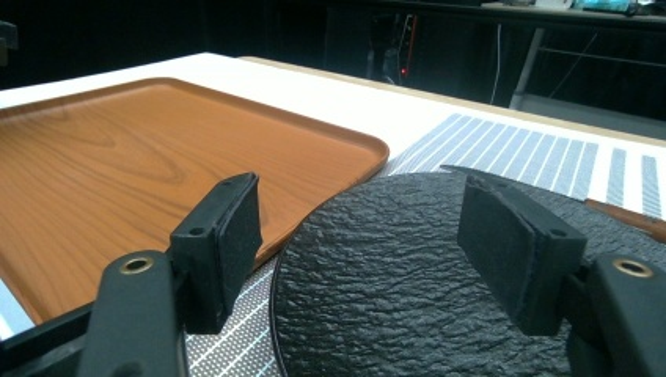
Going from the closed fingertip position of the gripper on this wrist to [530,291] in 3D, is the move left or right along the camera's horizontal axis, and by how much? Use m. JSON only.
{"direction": "right", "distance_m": 0.035}

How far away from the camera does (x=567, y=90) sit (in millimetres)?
1474

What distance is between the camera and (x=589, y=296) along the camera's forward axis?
0.215ft

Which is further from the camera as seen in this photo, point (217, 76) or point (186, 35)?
point (186, 35)

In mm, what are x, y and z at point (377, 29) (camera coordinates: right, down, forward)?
(232, -806, 1704)

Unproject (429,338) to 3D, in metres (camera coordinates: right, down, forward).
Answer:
(0.043, 0.065, 0.148)

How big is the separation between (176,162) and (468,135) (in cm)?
28.7

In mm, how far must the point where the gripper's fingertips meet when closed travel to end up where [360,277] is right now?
71

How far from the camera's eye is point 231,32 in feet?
4.658

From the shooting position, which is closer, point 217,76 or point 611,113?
point 217,76

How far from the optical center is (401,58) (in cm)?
190.1

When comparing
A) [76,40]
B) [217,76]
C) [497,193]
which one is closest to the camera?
[497,193]

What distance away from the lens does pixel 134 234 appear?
0.215 m

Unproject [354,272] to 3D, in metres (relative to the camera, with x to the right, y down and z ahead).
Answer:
(0.012, 0.042, 0.175)

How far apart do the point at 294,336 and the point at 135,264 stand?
0.272 ft

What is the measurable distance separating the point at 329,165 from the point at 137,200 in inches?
5.86

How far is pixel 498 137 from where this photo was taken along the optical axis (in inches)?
13.91

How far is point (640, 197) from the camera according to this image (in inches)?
10.29

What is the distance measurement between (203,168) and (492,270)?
25.0cm

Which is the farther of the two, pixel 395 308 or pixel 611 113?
pixel 611 113

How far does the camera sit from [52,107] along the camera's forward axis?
15.54 inches

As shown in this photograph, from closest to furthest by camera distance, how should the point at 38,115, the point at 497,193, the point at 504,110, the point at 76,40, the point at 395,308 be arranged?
the point at 497,193, the point at 395,308, the point at 38,115, the point at 504,110, the point at 76,40

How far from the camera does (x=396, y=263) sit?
0.185m

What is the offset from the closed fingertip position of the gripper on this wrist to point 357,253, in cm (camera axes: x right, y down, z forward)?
(0.5, 2.7, 7.4)

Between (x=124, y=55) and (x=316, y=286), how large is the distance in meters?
1.342

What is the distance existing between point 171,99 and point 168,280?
427 millimetres

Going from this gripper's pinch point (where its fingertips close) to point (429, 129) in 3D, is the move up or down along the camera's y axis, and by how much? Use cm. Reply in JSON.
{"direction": "up", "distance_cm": 7.4}
